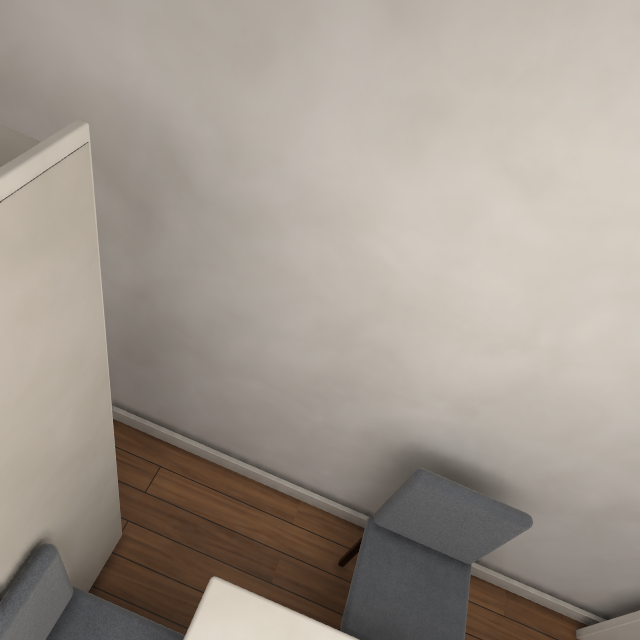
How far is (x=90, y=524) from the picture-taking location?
1.671 meters

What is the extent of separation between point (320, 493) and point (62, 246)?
6.369ft

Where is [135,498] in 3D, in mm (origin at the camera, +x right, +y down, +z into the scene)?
(-845, 818, 2313)

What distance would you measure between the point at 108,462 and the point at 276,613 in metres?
0.685

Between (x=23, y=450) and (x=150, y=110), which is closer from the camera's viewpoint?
(x=23, y=450)

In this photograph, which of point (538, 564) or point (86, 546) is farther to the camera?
point (538, 564)

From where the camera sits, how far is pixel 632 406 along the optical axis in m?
1.503

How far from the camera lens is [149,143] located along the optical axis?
139.3 centimetres

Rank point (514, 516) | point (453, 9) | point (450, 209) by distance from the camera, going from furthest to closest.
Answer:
1. point (514, 516)
2. point (450, 209)
3. point (453, 9)

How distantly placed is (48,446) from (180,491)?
54.06 inches

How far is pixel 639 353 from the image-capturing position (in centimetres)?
137.0

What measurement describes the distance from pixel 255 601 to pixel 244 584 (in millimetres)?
796

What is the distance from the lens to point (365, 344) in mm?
1671

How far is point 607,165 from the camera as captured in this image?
42.38 inches

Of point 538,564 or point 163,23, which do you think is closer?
point 163,23

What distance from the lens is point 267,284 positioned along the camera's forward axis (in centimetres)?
162.1

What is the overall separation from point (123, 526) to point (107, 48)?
1890 millimetres

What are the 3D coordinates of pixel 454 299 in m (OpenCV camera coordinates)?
(0.383, -0.058, 1.436)

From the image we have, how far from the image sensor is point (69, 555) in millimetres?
1590

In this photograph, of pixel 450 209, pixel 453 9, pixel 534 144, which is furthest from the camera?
pixel 450 209

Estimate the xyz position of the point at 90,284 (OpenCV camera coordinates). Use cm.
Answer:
(-45.5, -7.0, 100.0)

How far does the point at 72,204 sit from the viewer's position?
83.1 cm

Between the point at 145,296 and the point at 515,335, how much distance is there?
127.4 cm
